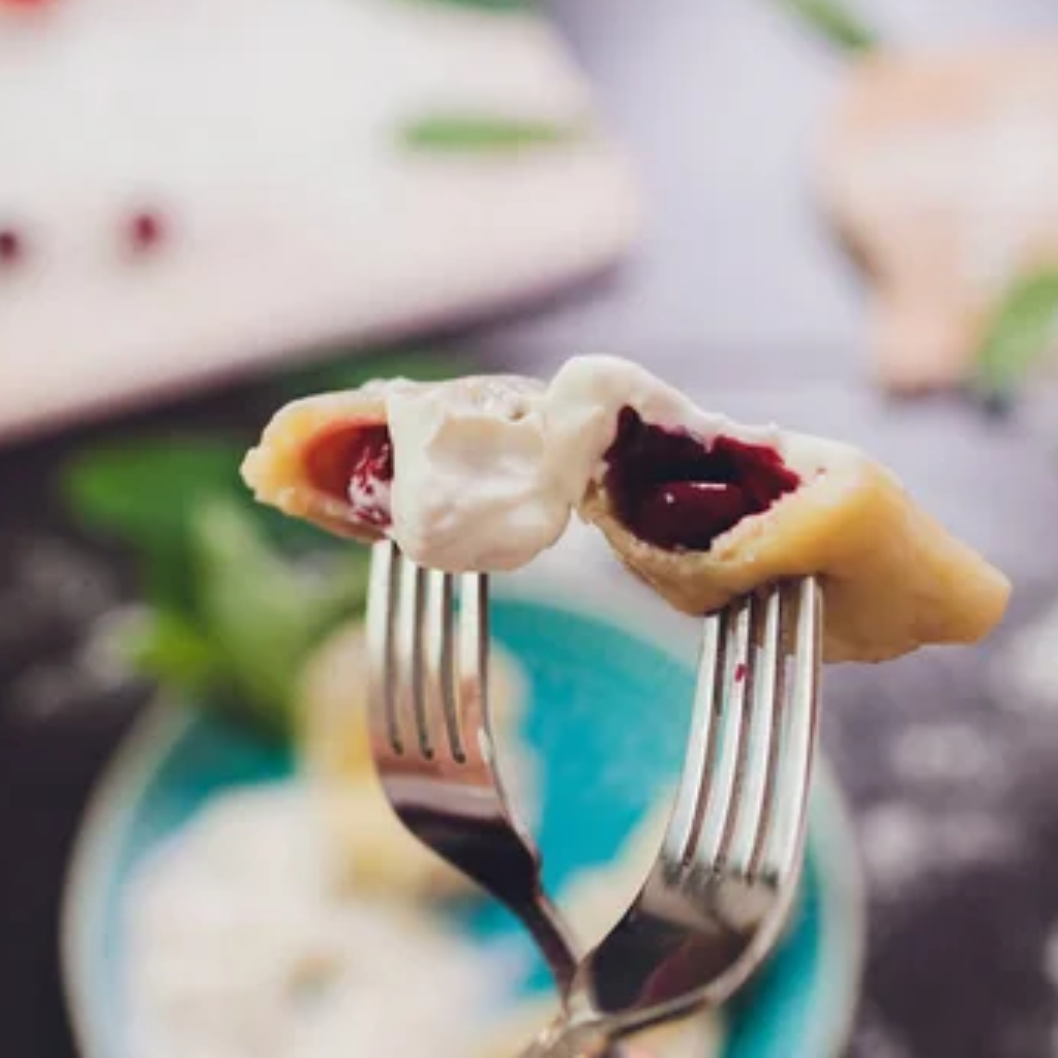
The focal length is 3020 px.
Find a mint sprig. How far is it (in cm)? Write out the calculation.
Pixel: (215, 575)
Endpoints: (110, 448), (296, 696)
Size in the image = √((296 - 110)² + (696 - 448)²) = 310 px
Physical size ≈ 5.5 cm
Distance from the camera = focal length · physical size / size in the image = 3020 · 5.5 / 310 = 53.6 cm
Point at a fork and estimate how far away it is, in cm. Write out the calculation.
Pixel: (448, 736)
Endpoints: (383, 541), (560, 991)
Size in the image = √((560 - 383)² + (991 - 541)²) = 484 px
Physical size ≈ 6.8 cm
Distance from the camera = focal length · physical size / size in the image = 3020 · 6.8 / 484 = 42.4 cm
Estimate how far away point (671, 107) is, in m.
0.659
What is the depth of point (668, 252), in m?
0.624
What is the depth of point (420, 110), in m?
0.659
